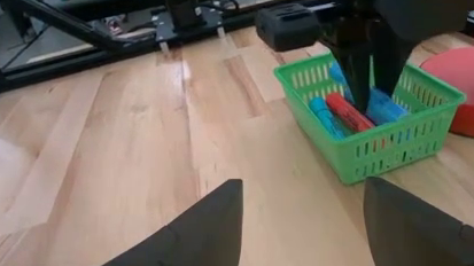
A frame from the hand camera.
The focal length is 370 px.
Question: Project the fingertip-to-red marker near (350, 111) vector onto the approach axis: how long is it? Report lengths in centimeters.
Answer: approximately 24.9cm

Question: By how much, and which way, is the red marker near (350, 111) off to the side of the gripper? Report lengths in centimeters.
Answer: 6.6cm right

